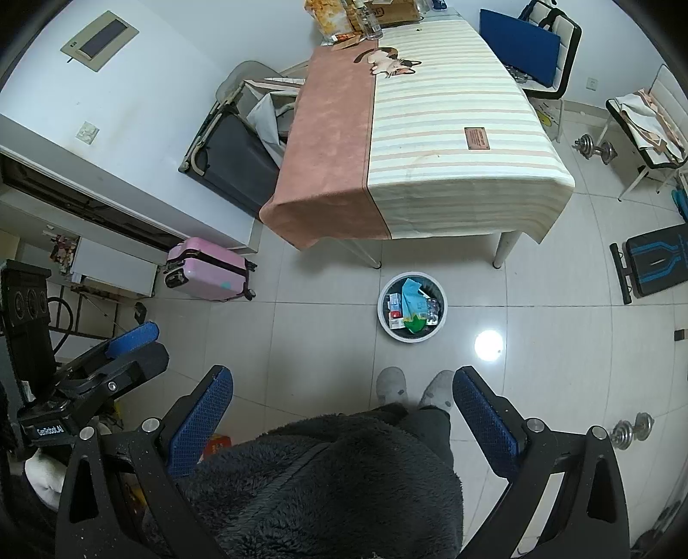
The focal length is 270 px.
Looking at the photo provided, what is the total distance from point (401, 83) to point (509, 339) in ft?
3.424

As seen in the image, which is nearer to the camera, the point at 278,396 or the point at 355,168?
the point at 355,168

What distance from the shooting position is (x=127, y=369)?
3.90 inches

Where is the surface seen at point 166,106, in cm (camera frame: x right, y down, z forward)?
(-88.8, -95.6, 89.3)

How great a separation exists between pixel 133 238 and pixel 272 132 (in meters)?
1.551

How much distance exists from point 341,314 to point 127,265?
78.24 inches

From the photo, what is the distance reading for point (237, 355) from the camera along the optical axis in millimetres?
1493

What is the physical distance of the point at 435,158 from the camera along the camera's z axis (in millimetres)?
492

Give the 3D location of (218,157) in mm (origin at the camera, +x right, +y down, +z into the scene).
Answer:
(-621, -691, 1134)

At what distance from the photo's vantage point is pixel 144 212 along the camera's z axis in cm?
108.3

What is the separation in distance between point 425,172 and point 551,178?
281 millimetres

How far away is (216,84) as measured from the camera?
1116 millimetres

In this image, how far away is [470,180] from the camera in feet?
1.525

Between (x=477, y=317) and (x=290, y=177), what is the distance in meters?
0.918

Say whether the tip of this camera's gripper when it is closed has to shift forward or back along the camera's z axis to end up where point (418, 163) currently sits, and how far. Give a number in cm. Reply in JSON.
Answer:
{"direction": "forward", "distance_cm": 37.6}

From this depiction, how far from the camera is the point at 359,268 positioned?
51.62 inches

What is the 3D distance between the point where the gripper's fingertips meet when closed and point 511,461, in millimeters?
90

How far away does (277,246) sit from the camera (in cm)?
155.2

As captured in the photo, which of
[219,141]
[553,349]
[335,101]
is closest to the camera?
[335,101]

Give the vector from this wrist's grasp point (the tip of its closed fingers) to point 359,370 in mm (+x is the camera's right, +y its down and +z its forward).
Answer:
(91, 324, 1063)

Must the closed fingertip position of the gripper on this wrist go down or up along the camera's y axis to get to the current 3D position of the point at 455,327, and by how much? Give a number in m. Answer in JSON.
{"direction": "down", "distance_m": 0.115}

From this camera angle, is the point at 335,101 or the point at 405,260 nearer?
the point at 335,101

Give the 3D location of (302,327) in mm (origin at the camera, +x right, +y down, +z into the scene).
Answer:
(-195, 179, 1363)

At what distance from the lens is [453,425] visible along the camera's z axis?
0.975 metres

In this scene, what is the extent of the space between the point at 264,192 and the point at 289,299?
652 mm

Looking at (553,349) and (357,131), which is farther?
(553,349)

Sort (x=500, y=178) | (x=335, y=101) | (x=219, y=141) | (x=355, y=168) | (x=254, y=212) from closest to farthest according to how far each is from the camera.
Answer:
(x=500, y=178) → (x=355, y=168) → (x=335, y=101) → (x=219, y=141) → (x=254, y=212)
